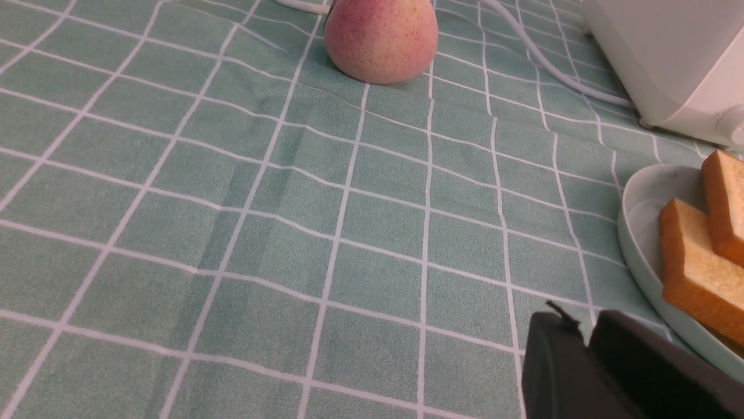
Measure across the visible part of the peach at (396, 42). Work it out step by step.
Physical size ≈ 7.5 cm
Edge pixels: (325, 42), (437, 42)
Size in pixels = 437 - 325 = 112 px
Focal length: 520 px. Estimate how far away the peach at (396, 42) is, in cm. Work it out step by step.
Distance = focal length × physical size / size in pixels = 520 × 7.5 / 112 = 34.8 cm
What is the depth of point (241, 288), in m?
0.22
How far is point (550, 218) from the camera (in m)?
0.33
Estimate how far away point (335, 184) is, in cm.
28.5
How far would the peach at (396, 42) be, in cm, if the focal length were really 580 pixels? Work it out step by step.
Distance = focal length × physical size / size in pixels = 580 × 7.5 / 112 = 38.8 cm
